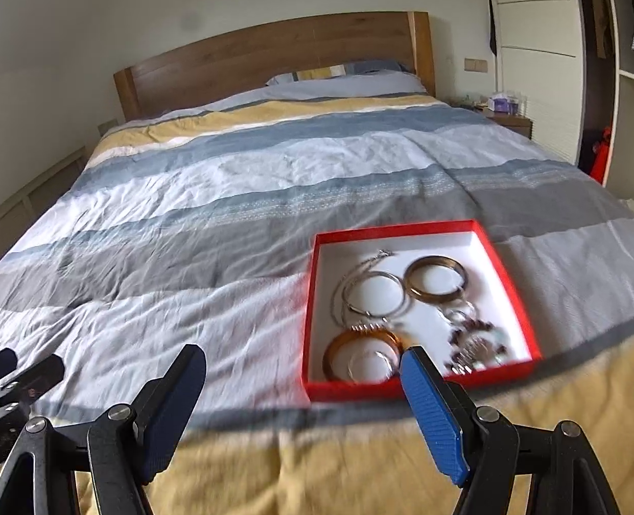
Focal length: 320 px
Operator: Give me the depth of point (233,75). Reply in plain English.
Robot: Close to 59.2 inches.
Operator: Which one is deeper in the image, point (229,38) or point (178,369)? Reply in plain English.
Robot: Farther: point (229,38)
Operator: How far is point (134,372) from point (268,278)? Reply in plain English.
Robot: About 7.8 inches.
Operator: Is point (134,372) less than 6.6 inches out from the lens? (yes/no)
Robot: no
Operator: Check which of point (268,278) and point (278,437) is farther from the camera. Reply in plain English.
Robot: Point (268,278) is further away.
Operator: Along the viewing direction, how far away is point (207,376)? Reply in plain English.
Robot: Maybe 11.0 inches.
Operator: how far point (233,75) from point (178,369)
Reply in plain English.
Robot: Roughly 71.2 inches.
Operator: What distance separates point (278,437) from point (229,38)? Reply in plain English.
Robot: approx 72.3 inches
